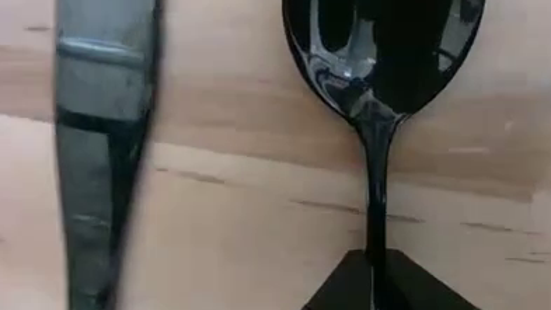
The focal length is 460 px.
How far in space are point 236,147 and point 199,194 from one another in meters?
0.014

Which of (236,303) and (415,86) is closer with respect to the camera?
(415,86)

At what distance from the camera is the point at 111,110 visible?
0.333 feet

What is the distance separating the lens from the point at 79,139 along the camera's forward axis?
10.4 cm

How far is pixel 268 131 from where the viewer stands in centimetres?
10.0

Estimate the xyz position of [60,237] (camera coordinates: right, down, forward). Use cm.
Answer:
(-4.9, 1.9, 11.0)

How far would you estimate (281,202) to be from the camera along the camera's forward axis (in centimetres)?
10.3

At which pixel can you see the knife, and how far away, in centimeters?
[101,143], 10.3 centimeters

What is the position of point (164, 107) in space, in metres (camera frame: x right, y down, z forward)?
(-0.023, -0.010, 0.100)

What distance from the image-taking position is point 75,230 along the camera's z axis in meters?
0.109

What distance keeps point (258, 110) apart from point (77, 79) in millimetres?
38

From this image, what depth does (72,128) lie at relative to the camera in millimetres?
103

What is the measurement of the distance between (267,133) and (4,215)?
63mm

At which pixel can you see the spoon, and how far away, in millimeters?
(384, 17), 84 millimeters

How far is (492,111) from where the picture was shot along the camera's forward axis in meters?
0.094

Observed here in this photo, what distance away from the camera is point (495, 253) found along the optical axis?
10.1 centimetres
